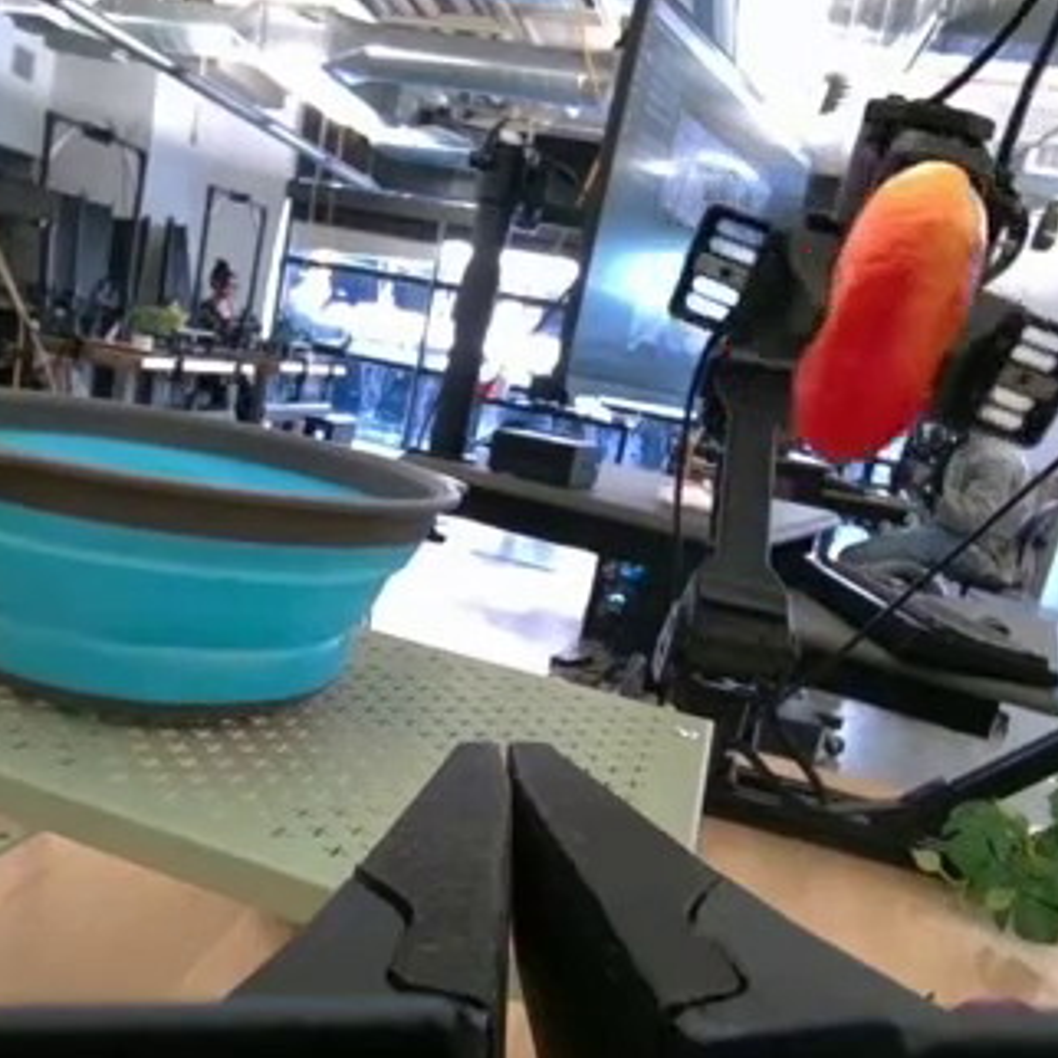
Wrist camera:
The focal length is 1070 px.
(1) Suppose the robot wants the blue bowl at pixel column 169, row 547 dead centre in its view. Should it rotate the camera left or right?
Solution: left
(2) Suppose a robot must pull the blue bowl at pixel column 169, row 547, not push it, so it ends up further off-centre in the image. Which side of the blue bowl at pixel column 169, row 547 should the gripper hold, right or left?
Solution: left
